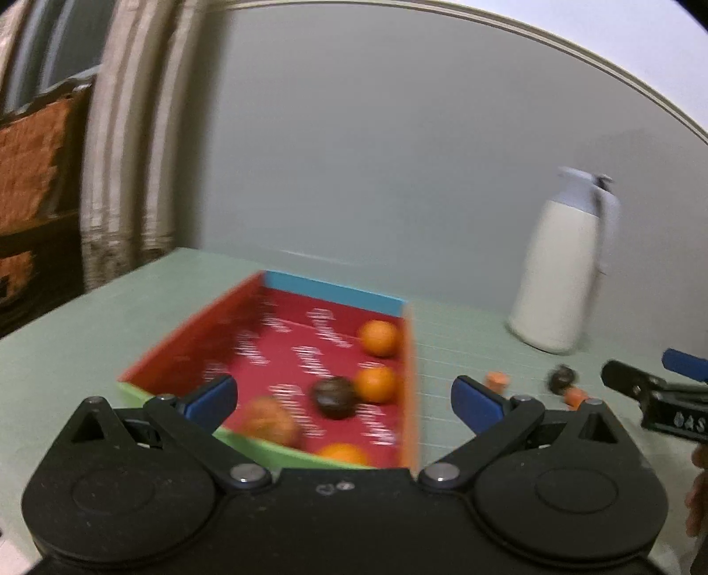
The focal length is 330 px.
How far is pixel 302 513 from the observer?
0.05 meters

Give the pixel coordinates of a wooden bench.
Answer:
[31, 177]

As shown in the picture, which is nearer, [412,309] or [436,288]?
[412,309]

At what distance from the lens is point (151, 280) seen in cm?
42.0

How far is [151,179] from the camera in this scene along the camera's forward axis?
500 millimetres

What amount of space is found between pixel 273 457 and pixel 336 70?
0.58 metres

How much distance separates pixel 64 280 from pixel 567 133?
1.04 meters

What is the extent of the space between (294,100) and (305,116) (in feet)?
0.14

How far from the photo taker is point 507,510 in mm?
44

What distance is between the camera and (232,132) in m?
0.54

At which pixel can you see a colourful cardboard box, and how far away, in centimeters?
[407, 380], 21.7 centimeters

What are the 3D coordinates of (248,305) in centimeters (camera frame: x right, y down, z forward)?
(-10.3, 0.5, 33.3)

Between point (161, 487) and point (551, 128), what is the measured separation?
2.133ft

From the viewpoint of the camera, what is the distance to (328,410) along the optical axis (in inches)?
9.39

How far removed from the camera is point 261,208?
582mm

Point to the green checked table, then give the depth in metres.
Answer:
[88, 336], 0.263 metres

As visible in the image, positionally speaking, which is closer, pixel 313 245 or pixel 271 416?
pixel 271 416

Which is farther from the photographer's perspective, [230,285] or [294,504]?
[230,285]

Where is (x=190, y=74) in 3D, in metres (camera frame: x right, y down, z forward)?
(-0.327, -0.470, 0.509)

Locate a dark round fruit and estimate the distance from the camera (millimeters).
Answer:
(334, 398), 239 millimeters

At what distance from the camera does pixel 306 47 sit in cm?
46.8
